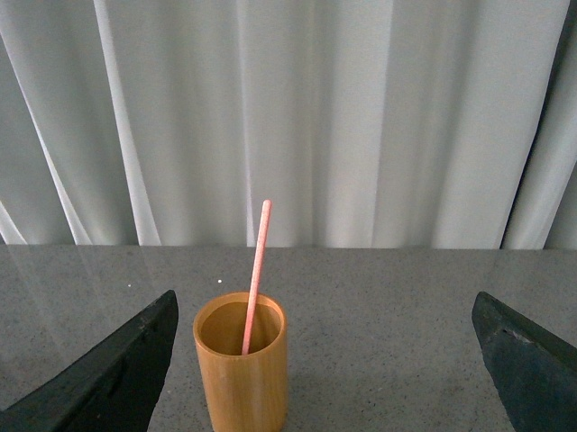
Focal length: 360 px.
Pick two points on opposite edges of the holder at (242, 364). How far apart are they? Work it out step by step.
Physical span ≈ 7.4 cm
Edge pixels: (199, 363), (285, 361)
Apparent span = √((285 − 199)² + (363 − 361)²) = 86 px
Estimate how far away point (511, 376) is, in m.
0.084
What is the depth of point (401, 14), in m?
0.446
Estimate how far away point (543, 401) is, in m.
0.076
